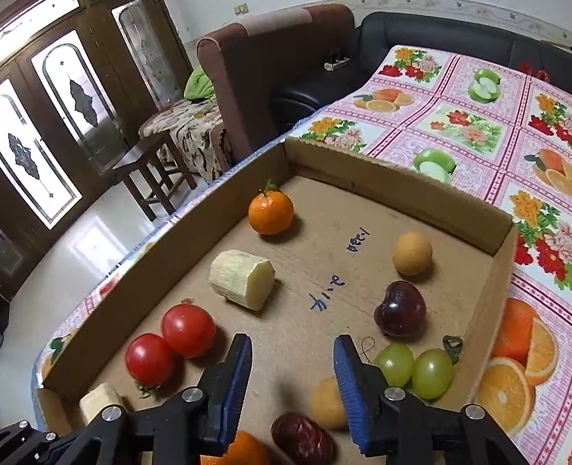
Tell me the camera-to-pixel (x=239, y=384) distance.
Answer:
Approx. 84mm.
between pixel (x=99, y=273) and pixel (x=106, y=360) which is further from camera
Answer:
Pixel (x=99, y=273).
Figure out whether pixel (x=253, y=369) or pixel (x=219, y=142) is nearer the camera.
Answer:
Pixel (x=253, y=369).
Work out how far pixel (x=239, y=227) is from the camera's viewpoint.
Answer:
Approx. 228mm.
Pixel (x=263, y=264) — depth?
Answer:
Approx. 164mm.
